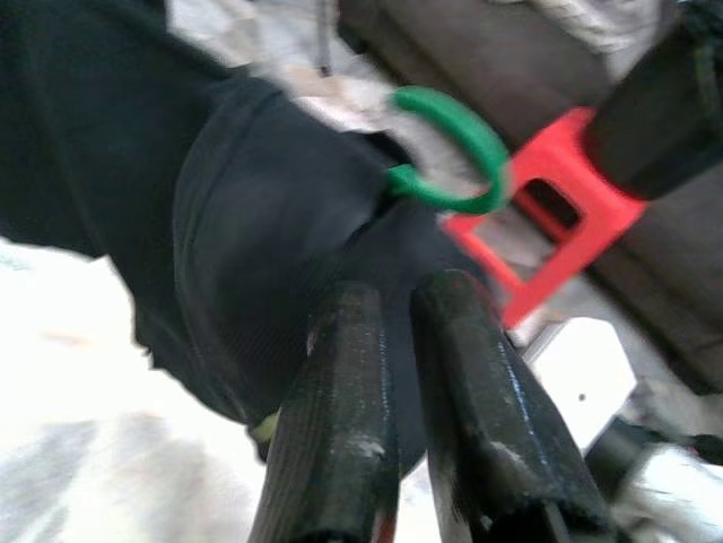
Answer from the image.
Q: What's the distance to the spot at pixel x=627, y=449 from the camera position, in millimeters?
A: about 227 mm
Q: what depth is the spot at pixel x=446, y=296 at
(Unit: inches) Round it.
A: about 3 in
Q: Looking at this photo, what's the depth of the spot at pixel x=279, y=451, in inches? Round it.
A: about 2 in
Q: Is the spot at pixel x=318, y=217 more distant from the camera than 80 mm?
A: yes
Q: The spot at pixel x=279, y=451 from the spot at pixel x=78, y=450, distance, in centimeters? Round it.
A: about 81 cm
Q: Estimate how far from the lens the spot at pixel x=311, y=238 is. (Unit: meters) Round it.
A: about 0.13 m
